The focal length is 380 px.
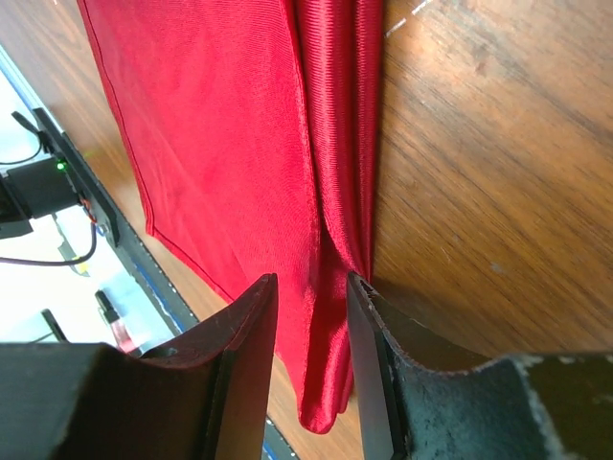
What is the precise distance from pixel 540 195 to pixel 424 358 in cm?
4.8

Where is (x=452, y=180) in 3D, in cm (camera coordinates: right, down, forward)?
(3.7, -1.5, 10.2)

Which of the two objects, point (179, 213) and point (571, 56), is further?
point (179, 213)

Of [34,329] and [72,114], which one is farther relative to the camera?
[34,329]

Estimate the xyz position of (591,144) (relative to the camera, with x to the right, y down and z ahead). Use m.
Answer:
(0.056, -0.019, 0.075)

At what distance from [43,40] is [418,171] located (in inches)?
15.49

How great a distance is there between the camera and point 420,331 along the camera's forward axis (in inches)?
3.56

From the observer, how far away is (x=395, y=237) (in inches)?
4.97

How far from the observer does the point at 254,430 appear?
0.097 metres

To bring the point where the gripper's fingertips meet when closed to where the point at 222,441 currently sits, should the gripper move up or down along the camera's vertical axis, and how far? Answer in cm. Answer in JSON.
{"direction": "down", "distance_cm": 1.9}

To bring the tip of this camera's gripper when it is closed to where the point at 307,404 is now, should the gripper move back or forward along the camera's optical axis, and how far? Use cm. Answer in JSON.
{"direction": "forward", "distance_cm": 3.8}

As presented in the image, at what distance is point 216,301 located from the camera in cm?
29.9

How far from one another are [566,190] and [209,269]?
232 millimetres

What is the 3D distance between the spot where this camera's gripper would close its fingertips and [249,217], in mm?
58

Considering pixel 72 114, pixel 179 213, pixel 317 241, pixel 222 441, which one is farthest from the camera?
pixel 72 114

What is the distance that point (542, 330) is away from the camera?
0.101 metres

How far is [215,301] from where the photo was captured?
301 mm

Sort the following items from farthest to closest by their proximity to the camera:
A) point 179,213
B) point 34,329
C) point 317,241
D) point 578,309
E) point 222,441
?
point 34,329
point 179,213
point 317,241
point 578,309
point 222,441

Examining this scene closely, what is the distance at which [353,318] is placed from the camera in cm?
13.1

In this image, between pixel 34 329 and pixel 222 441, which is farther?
pixel 34 329

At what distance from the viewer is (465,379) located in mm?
42

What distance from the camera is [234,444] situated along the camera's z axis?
0.075 metres

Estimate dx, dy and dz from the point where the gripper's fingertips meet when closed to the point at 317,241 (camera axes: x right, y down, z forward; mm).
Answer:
(3, -16, -8)

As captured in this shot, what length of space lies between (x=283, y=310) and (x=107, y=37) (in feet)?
0.632

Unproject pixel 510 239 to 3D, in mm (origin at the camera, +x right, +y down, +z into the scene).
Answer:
(51, 1, 97)

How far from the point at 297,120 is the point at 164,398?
10.2 cm
